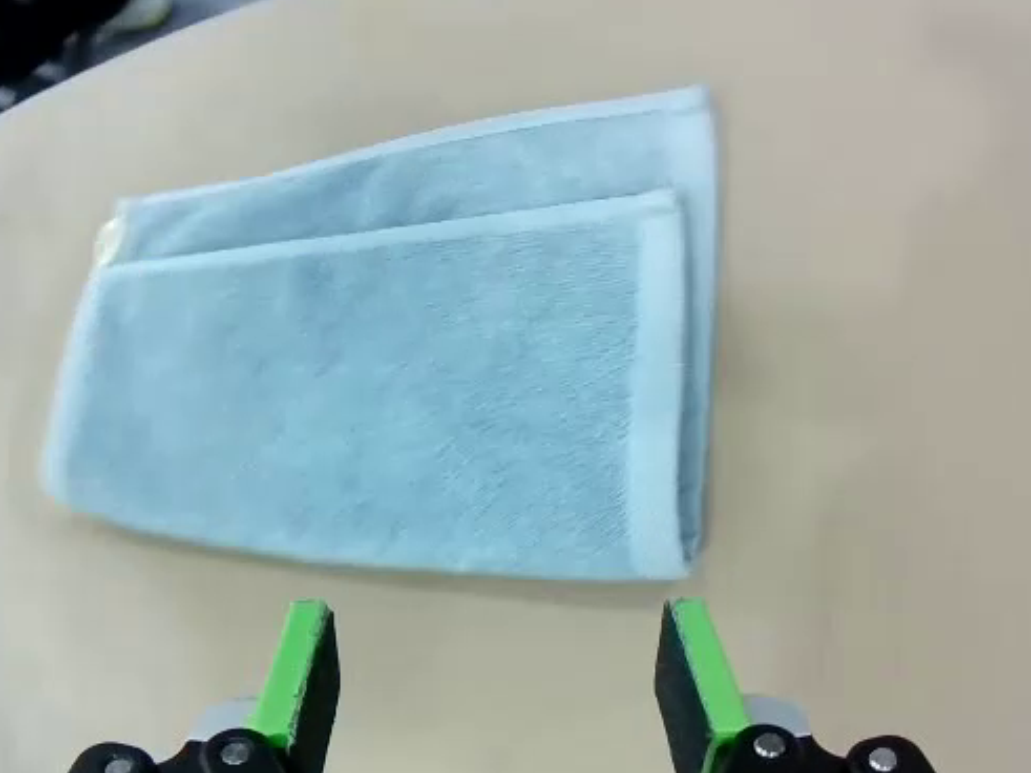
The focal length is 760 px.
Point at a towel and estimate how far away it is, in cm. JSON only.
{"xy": [412, 391], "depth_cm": 31.6}
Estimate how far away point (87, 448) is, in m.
0.415
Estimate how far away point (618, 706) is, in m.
0.278
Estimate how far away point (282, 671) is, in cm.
11.7
